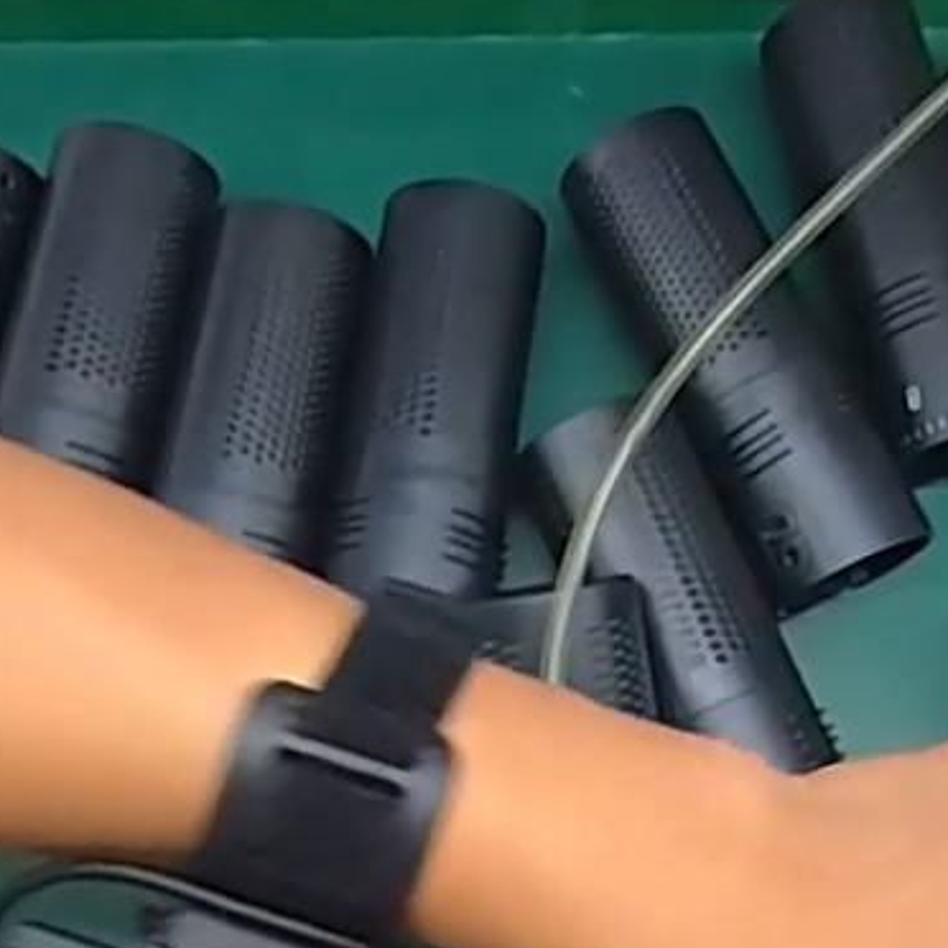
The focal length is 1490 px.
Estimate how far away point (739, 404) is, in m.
0.46
